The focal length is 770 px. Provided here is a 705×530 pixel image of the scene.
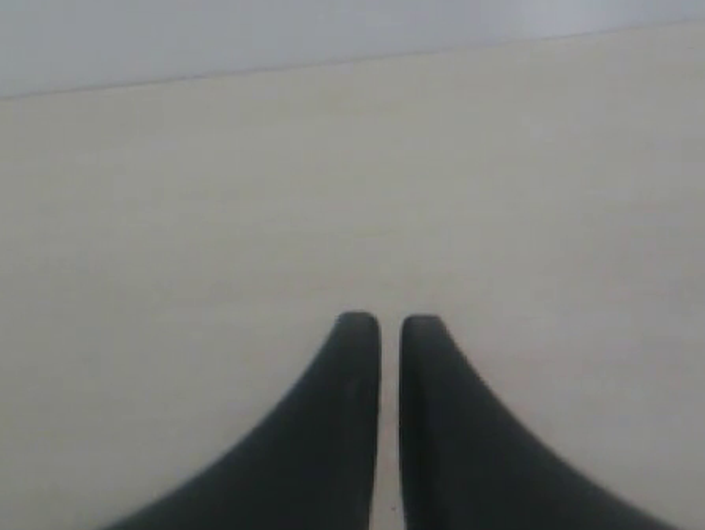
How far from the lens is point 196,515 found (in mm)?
66

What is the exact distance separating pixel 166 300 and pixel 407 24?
0.930 feet

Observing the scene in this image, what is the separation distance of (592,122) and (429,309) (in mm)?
192

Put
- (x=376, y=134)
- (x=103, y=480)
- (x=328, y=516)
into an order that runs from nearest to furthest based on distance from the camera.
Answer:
(x=328, y=516) → (x=103, y=480) → (x=376, y=134)

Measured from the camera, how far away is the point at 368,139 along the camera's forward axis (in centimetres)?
50.5

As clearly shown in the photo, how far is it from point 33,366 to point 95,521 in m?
0.102

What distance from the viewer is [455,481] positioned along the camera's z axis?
0.239 ft

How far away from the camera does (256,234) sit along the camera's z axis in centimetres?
44.4

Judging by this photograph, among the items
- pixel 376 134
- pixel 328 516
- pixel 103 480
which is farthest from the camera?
pixel 376 134

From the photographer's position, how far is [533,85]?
52.7 centimetres

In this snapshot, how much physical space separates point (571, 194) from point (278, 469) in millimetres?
379

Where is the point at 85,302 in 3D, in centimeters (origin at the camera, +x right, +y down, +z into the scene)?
(-13.9, 1.9, 42.3)

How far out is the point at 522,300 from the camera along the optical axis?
372mm

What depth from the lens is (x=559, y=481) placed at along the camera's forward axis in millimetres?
74

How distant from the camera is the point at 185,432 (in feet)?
1.130

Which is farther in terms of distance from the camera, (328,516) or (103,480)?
(103,480)

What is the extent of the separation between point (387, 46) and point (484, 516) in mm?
544

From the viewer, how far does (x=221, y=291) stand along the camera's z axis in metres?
0.411

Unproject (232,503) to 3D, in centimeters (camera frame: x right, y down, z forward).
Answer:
(-1.0, 2.0, 6.8)

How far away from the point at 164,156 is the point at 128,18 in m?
0.123

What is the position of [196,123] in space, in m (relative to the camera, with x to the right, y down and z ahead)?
(-0.111, -0.101, 0.555)

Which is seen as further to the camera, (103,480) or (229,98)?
(229,98)

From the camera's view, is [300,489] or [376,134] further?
[376,134]
